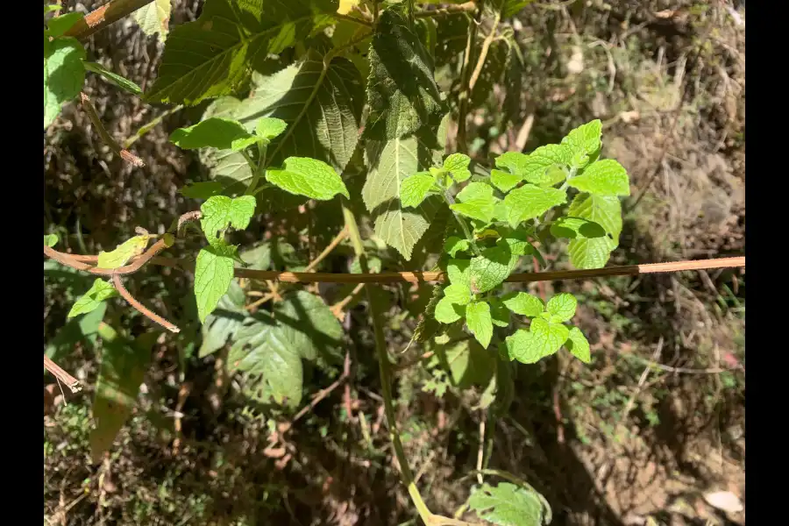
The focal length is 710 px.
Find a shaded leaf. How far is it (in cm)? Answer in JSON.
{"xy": [117, 386], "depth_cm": 56.4}
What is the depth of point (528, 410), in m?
0.831
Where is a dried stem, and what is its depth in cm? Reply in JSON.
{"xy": [107, 135], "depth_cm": 37.5}
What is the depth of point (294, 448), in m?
0.757
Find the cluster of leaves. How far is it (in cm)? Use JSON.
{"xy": [516, 232], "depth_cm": 35.6}
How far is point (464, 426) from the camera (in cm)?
80.2
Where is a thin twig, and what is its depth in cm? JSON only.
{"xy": [484, 53], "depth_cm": 49.7}
